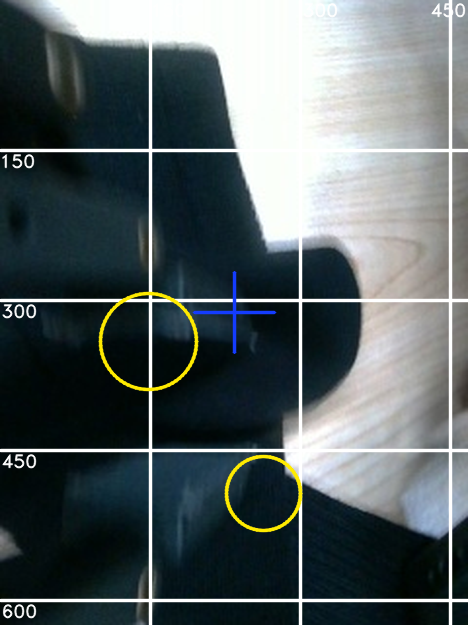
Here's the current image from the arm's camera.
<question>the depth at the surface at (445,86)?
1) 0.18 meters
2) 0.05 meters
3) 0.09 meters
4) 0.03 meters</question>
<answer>1</answer>
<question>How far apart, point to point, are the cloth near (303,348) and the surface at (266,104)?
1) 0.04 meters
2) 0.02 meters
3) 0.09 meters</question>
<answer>3</answer>
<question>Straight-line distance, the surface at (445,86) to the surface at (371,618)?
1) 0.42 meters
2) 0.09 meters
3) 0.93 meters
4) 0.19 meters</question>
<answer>4</answer>
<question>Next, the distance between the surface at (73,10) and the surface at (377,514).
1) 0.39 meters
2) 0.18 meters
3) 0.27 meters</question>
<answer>2</answer>
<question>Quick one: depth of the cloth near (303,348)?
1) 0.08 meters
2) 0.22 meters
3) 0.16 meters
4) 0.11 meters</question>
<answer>4</answer>
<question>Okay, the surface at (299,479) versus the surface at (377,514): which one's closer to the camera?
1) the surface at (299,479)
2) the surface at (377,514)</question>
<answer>1</answer>
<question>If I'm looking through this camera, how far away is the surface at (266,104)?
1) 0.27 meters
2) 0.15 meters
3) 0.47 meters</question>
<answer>2</answer>
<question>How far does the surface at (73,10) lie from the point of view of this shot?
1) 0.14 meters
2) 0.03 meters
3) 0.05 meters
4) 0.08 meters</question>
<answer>1</answer>
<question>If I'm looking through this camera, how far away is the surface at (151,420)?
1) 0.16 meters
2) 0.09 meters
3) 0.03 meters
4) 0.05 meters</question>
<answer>2</answer>
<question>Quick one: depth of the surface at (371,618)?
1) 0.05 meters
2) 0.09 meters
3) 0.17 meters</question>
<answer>2</answer>
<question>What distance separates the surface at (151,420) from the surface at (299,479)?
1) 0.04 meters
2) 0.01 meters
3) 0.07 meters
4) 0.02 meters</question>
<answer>1</answer>
